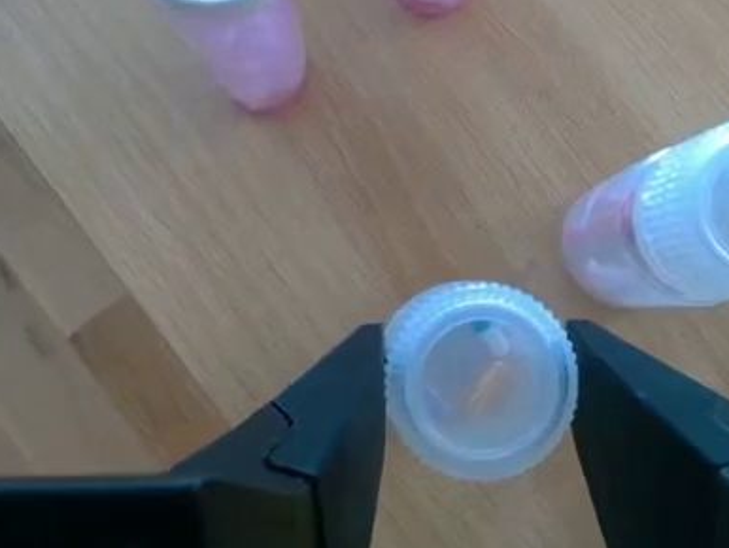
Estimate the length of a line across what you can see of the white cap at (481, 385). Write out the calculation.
Physical size ≈ 3.1 cm
Endpoints: (481, 282), (481, 479)
Size in pixels = 479 - 282 = 197 px
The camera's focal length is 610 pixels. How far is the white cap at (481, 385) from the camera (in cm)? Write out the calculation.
Distance from the camera = focal length · physical size / size in pixels = 610 · 3.1 / 197 = 9.6 cm
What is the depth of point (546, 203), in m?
0.17
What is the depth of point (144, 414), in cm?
28.2
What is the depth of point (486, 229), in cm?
16.3
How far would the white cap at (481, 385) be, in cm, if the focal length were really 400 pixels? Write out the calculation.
Distance from the camera = focal length · physical size / size in pixels = 400 · 3.1 / 197 = 6.3 cm
